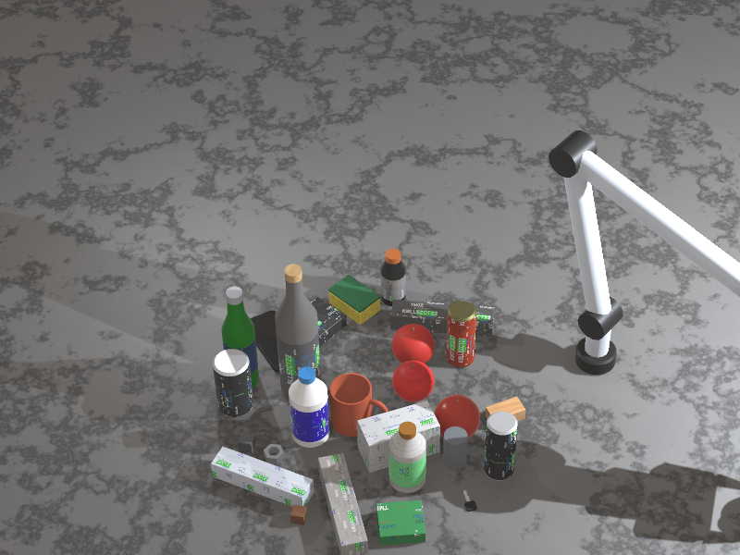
Q: What does the bottle at (407, 459) measure across (metres)? Tell me briefly.
A: Close to 0.06 m.
Q: Teleop here, how wide is the sponge at (354, 299) so I can set the jaws (metres)? Tell me briefly.
A: Around 0.07 m across.
Q: how big is the sponge at (354, 299) lengthwise
(Unit: metres) Tell me briefly.
A: Probably 0.10 m.
